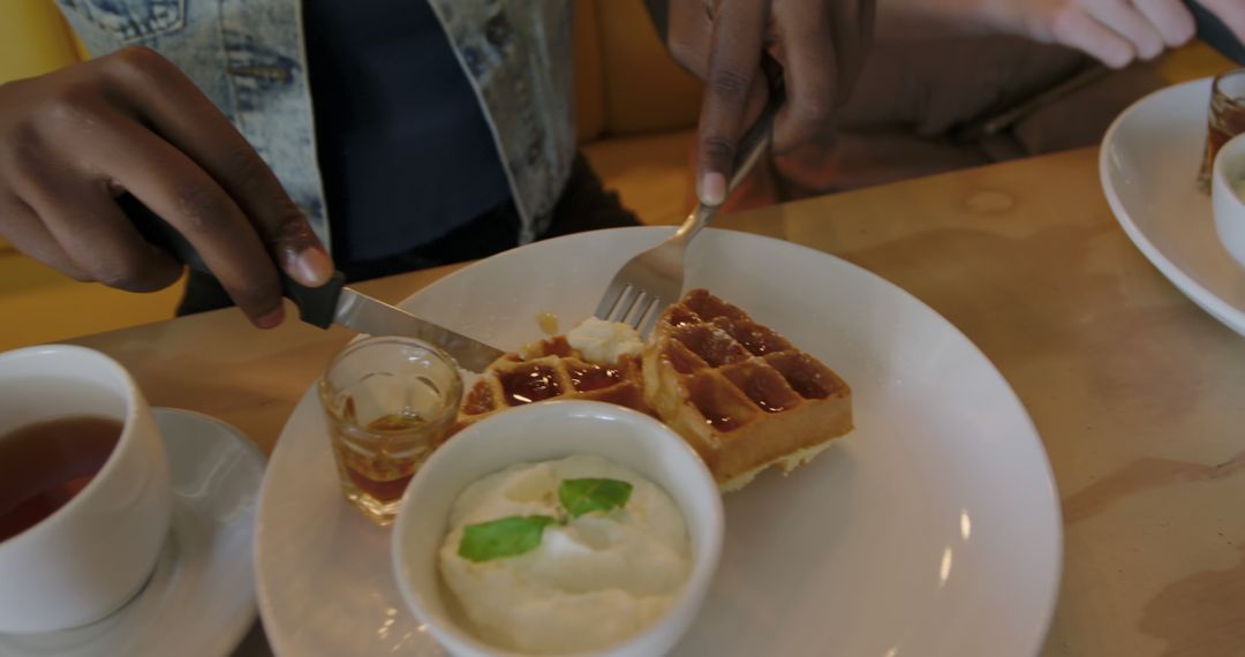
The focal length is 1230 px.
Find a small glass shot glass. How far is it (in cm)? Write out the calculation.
Position in the image: (386, 416)
Edges: (363, 513), (406, 339)
Size in pixels = √((406 − 363)² + (513 − 339)²) = 179 px
Actual size ≈ 6.8 cm
Depth = focal length × actual size ÷ size in pixels = 1230 × 6.8 ÷ 179 = 46.7 cm
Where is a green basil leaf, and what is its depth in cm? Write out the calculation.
Position in the image: (503, 537)
Edges: (458, 549), (557, 520)
Size in pixels = √((557 − 458)² + (549 − 520)²) = 103 px
Actual size ≈ 3.3 cm
Depth = focal length × actual size ÷ size in pixels = 1230 × 3.3 ÷ 103 = 39.4 cm
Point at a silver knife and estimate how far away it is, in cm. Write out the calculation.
Position in the image: (326, 299)
Edges: (118, 202), (491, 362)
Size in pixels = √((491 − 118)² + (362 − 202)²) = 406 px
Actual size ≈ 15.6 cm
Depth = focal length × actual size ÷ size in pixels = 1230 × 15.6 ÷ 406 = 47.3 cm
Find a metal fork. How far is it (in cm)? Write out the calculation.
Position in the image: (666, 256)
Edges: (619, 322), (781, 90)
Size in pixels = √((781 − 619)² + (322 − 90)²) = 283 px
Actual size ≈ 12.4 cm
Depth = focal length × actual size ÷ size in pixels = 1230 × 12.4 ÷ 283 = 53.9 cm
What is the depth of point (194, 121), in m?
0.449
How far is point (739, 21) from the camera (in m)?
0.549
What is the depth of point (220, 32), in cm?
60.9
